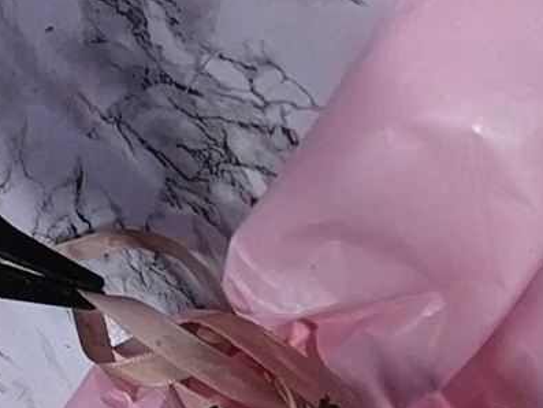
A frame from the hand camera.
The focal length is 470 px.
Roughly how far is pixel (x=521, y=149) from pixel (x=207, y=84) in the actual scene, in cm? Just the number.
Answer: 13.4
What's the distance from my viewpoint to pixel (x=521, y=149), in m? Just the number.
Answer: 0.072
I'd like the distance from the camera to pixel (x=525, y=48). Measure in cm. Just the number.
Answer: 7.0
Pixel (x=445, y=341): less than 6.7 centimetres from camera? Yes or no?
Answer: No.
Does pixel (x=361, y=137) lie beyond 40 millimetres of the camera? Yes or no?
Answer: Yes.
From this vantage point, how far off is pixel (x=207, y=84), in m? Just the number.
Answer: 0.181
